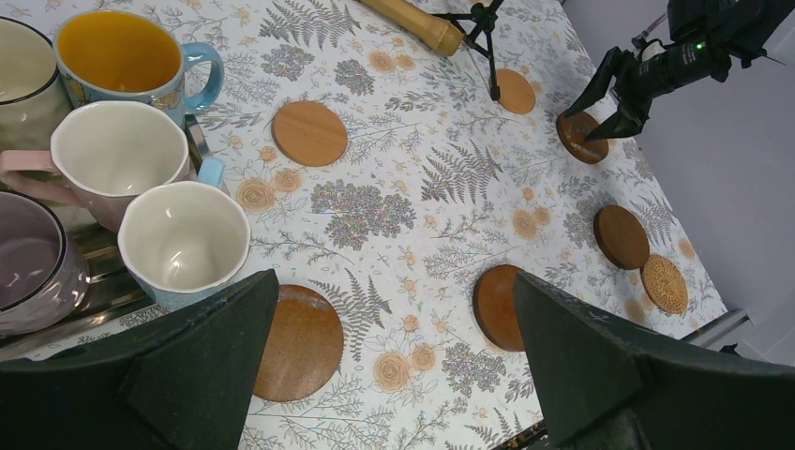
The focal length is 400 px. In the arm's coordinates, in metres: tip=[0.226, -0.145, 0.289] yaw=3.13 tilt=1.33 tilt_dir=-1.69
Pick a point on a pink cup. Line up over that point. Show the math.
Pink cup: pixel (117, 154)
Going straight down, the gripper lands at: (281, 361)
Gap right in the picture ≈ -0.161 m
Gap up in the picture ≈ 0.150 m
Picture right, in the arm's axes = (cos(yaw), sin(yaw)) = (cos(3.13), sin(3.13)) = (-1.000, 0.012)
Picture up, in the arm's axes = (-sin(yaw), cos(yaw)) = (-0.012, -1.000)
Move = gap right × picture right + gap up × picture up = -0.161 × (-1.000, 0.012) + 0.150 × (-0.012, -1.000) = (0.159, -0.152) m
New position = tip + move = (0.226, -0.145) + (0.159, -0.152) = (0.385, -0.297) m
Distance to move = √(0.159² + (-0.152)²) = 0.220 m
Lined up already (within 0.02 m)? 0.220 ≥ 0.02, so no
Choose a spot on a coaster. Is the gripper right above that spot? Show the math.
Coaster: pixel (302, 355)
Going straight down, the gripper lands at: (281, 361)
Gap right in the picture ≈ 0.019 m
Gap up in the picture ≈ 0.006 m
Picture right, in the arm's axes = (cos(yaw), sin(yaw)) = (cos(3.13), sin(3.13)) = (-1.000, 0.012)
Picture up, in the arm's axes = (-sin(yaw), cos(yaw)) = (-0.012, -1.000)
Move = gap right × picture right + gap up × picture up = 0.019 × (-1.000, 0.012) + 0.006 × (-0.012, -1.000) = (-0.019, -0.006) m
New position = tip + move = (0.226, -0.145) + (-0.019, -0.006) = (0.207, -0.151) m
Distance to move = √((-0.019)² + (-0.006)²) = 0.01992 m
Lined up (within 0.02 m)? 0.01992 < 0.02, so yes
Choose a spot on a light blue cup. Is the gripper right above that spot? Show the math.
Light blue cup: pixel (123, 60)
Going straight down, the gripper lands at: (281, 361)
Gap right in the picture ≈ -0.177 m
Gap up in the picture ≈ 0.239 m
Picture right, in the arm's axes = (cos(yaw), sin(yaw)) = (cos(3.13), sin(3.13)) = (-1.000, 0.012)
Picture up, in the arm's axes = (-sin(yaw), cos(yaw)) = (-0.012, -1.000)
Move = gap right × picture right + gap up × picture up = -0.177 × (-1.000, 0.012) + 0.239 × (-0.012, -1.000) = (0.174, -0.241) m
New position = tip + move = (0.226, -0.145) + (0.174, -0.241) = (0.400, -0.386) m
Distance to move = √(0.174² + (-0.241)²) = 0.297 m
Lined up (within 0.02 m)? 0.297 ≥ 0.02, so no
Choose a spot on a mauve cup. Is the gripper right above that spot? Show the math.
Mauve cup: pixel (42, 262)
Going straight down, the gripper lands at: (281, 361)
Gap right in the picture ≈ -0.206 m
Gap up in the picture ≈ 0.071 m
Picture right, in the arm's axes = (cos(yaw), sin(yaw)) = (cos(3.13), sin(3.13)) = (-1.000, 0.012)
Picture up, in the arm's axes = (-sin(yaw), cos(yaw)) = (-0.012, -1.000)
Move = gap right × picture right + gap up × picture up = -0.206 × (-1.000, 0.012) + 0.071 × (-0.012, -1.000) = (0.205, -0.073) m
New position = tip + move = (0.226, -0.145) + (0.205, -0.073) = (0.431, -0.218) m
Distance to move = √(0.205² + (-0.073)²) = 0.218 m
Lined up (within 0.02 m)? 0.218 ≥ 0.02, so no
